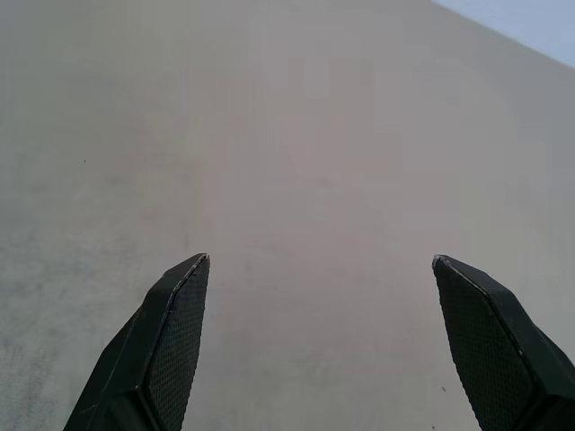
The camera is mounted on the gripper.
The spot at pixel [69, 240] lies at roughly 17 cm from the camera.
Relative to the camera, the spot at pixel [509, 390] sits at a depth of 7 cm.
The spot at pixel [285, 365] appears at a camera distance of 12 cm.
The spot at pixel [26, 329] is at a depth of 14 cm.
From where the picture was taken, the spot at pixel [506, 397] is about 7 cm away.
distance from the spot at pixel [509, 390] to the spot at pixel [285, 365] is roughly 7 cm
The spot at pixel [516, 309] is at a depth of 7 cm.
From the viewpoint of this photo, the spot at pixel [186, 303] is 8 cm away.
